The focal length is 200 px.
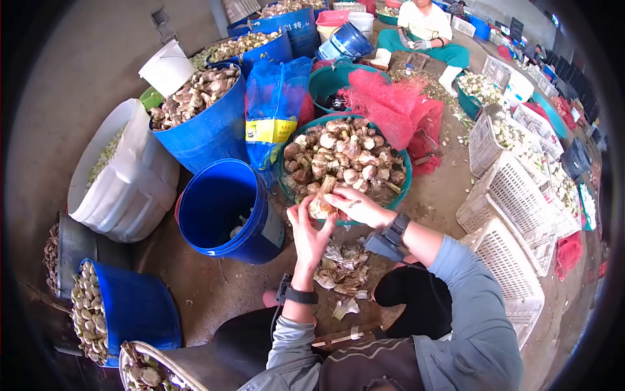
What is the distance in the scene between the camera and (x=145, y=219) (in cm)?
82.5

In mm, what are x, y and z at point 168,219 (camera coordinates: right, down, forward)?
(-856, 130, 990)

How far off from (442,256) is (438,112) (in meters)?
1.022

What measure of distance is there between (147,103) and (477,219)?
187.8cm

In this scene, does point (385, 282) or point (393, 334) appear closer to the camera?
point (393, 334)

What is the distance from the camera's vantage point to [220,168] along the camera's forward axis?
651 millimetres

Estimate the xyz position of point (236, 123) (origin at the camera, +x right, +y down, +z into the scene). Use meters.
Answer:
(-0.326, -0.332, 0.808)

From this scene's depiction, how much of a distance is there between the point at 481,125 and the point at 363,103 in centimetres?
76.4

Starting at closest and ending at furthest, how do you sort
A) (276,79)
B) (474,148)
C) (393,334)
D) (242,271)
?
(393,334) → (276,79) → (242,271) → (474,148)

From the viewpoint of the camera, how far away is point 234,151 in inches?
35.65

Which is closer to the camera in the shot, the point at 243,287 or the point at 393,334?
the point at 393,334

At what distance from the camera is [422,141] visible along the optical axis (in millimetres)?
977

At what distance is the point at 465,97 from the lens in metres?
1.008

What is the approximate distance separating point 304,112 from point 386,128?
40.6 centimetres

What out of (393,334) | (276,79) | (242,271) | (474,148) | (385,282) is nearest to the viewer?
(393,334)

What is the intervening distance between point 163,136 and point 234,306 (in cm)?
82.9

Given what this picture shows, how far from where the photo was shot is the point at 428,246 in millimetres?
293

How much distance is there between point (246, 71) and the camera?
95.0cm

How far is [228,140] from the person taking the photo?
0.838 m

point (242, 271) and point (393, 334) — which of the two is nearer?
point (393, 334)

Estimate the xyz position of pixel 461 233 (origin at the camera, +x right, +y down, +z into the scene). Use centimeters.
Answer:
(74.7, 17.7, 76.6)

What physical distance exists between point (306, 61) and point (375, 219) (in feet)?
2.728

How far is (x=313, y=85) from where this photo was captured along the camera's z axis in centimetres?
117.2
